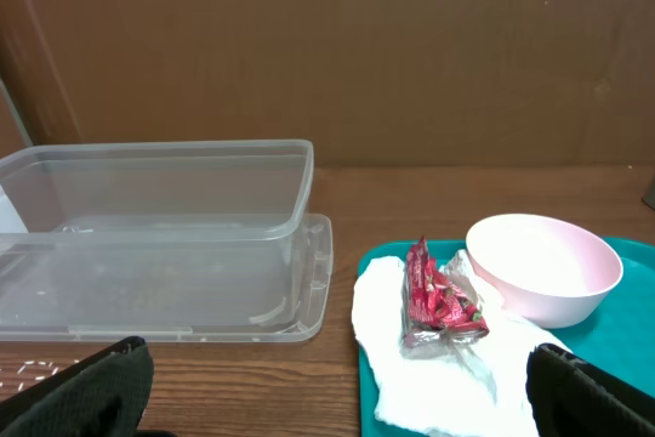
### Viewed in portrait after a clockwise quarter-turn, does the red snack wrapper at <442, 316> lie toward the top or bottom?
bottom

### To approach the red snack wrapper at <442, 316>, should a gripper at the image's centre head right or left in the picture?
right

